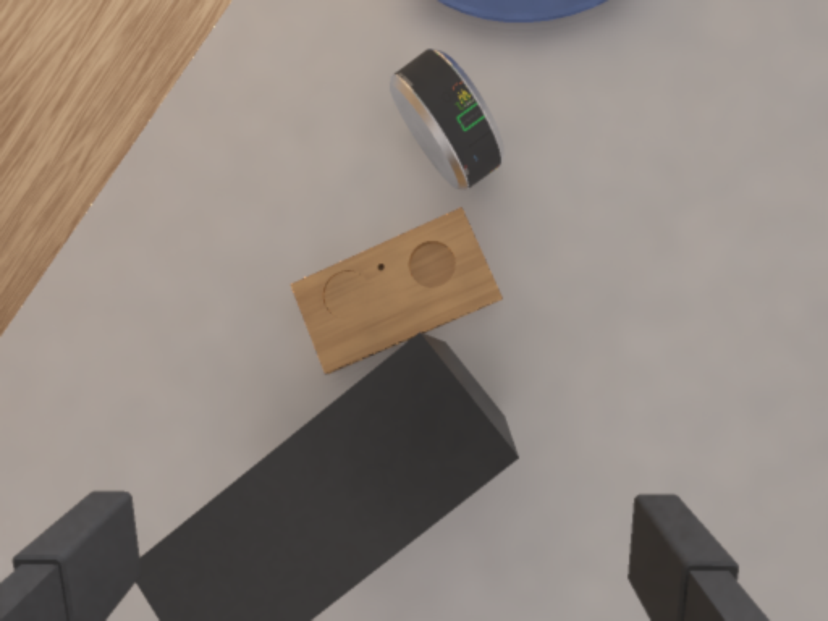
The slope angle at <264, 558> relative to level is 0 degrees.
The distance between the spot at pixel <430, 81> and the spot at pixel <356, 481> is 8.6 inches.
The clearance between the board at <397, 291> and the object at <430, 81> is 0.5 inches.
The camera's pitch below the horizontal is 81 degrees.
